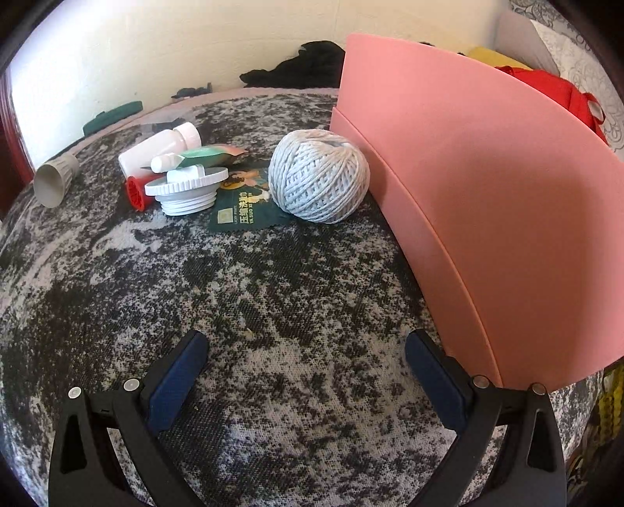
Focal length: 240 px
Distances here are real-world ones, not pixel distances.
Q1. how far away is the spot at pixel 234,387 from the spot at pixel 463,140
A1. 148 mm.

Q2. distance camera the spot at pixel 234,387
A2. 92 mm.

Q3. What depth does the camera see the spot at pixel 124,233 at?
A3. 144 mm.

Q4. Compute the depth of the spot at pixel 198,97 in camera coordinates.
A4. 357 mm.

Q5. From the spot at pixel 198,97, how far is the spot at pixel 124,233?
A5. 387 mm.

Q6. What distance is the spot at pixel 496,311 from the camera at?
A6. 74 mm.

